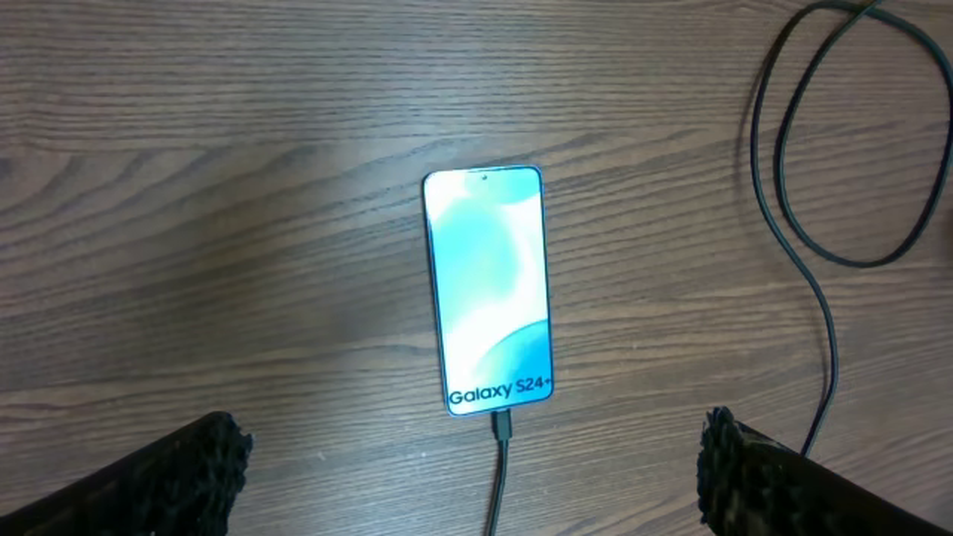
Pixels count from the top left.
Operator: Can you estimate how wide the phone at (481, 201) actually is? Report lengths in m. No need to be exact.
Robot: 0.07 m
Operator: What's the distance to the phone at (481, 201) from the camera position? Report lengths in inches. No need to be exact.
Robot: 12 in
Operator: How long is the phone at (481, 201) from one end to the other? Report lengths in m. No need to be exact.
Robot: 0.16 m
